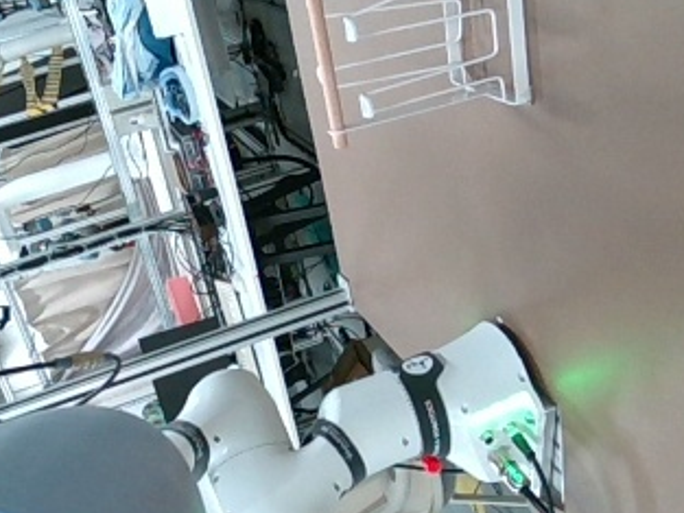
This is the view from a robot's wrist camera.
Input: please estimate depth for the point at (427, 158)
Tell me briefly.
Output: The point at (427, 158) sits about 118.1 cm away.
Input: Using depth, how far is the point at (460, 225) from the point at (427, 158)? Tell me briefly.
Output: It comes to 10.8 cm.
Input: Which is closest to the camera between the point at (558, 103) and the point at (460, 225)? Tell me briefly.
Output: The point at (558, 103) is the nearer one.
